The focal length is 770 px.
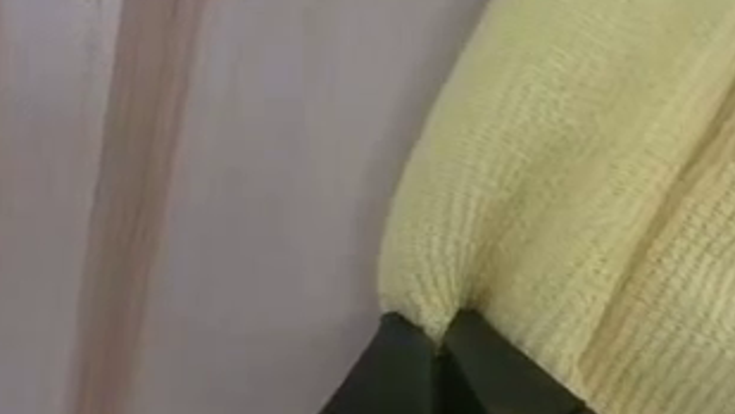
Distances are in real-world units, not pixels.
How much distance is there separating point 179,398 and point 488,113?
0.175ft

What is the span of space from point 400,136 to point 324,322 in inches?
1.03

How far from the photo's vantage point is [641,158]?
0.326ft

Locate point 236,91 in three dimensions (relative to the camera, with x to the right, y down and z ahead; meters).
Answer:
(-0.017, -0.015, 0.099)

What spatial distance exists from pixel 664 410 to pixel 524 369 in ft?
0.08

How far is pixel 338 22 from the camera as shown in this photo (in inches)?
3.95

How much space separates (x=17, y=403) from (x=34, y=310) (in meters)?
0.01

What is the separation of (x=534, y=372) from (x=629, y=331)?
20mm

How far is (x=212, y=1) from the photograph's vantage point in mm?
99

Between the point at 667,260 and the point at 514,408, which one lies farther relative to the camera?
the point at 667,260

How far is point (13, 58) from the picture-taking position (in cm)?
9.8

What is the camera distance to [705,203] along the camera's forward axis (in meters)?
0.10

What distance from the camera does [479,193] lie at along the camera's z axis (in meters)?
0.10

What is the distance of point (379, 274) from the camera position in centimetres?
10.0

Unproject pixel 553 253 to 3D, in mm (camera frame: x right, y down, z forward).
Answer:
(23, 6, 97)

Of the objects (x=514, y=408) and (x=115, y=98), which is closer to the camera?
(x=514, y=408)

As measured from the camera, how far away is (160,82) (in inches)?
3.87

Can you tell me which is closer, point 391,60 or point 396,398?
point 396,398

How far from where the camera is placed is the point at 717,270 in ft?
0.33

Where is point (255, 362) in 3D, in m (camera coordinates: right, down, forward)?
(-0.015, 0.020, 0.100)
